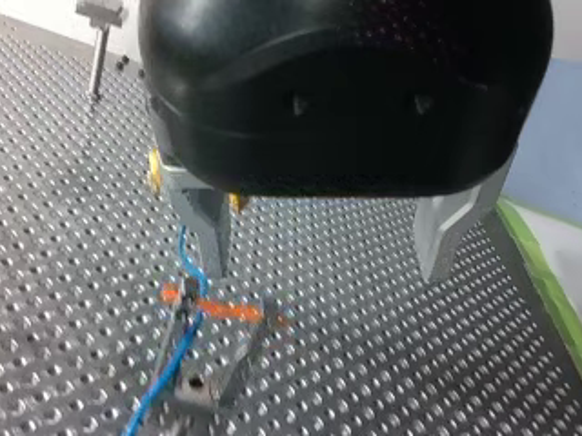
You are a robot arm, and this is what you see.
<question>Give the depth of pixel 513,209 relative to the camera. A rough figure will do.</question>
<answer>Approx. 84cm</answer>
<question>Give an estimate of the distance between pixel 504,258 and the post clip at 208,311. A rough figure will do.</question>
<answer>Approx. 42cm</answer>
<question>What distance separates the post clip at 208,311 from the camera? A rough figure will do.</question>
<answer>Approx. 42cm</answer>
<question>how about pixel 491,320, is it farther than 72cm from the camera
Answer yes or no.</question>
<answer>No</answer>
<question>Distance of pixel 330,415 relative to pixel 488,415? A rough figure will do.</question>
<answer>Approx. 14cm</answer>
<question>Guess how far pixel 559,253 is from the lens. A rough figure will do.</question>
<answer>Approx. 76cm</answer>
